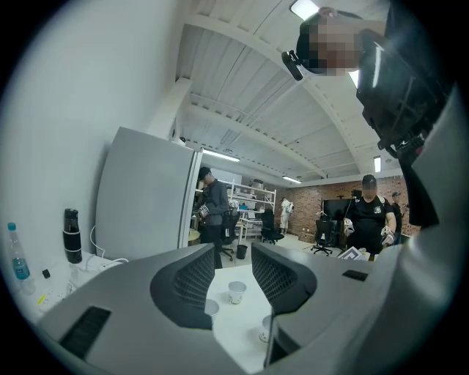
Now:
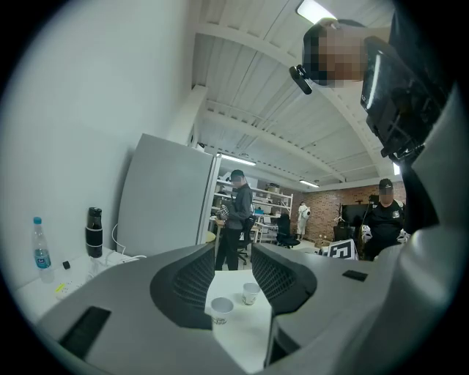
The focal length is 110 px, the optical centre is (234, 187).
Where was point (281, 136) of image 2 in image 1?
[265, 133]
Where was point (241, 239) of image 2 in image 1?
[227, 235]
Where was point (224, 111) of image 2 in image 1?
[208, 106]
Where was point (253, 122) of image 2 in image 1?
[238, 118]
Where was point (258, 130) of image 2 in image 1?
[242, 125]
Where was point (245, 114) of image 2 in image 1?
[229, 109]
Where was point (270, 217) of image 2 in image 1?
[255, 213]
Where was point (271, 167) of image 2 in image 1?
[255, 163]
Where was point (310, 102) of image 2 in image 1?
[295, 99]
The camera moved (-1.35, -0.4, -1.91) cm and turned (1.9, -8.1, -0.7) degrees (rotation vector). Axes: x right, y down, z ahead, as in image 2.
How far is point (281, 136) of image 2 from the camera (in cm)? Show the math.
Match in image 1: (265, 133)
Lens distortion: too large to triangulate
Estimated depth ≈ 246.2 cm
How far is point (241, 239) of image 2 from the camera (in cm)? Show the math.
Match in image 1: (227, 235)
Lens distortion: small
With the camera's turn undone = (227, 235) rotated by (-1.9, 8.1, 0.7) degrees = (242, 239)
Parallax in x = 242 - 241 = 1 px, too small to triangulate
Estimated depth ≈ 220.0 cm
